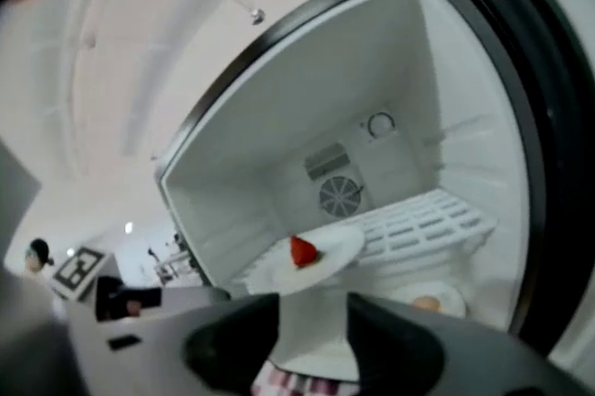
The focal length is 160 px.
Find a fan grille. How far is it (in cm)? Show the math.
Location: (340, 194)
Edge pixels: (340, 176), (340, 218)
Size in the image = 218 − 176 = 42 px
Actual size ≈ 8.3 cm
Distance = focal length × actual size / size in the image = 160 × 8.3 / 42 = 31.6 cm
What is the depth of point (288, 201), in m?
0.376
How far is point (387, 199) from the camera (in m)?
0.294
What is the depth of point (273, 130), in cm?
21.9
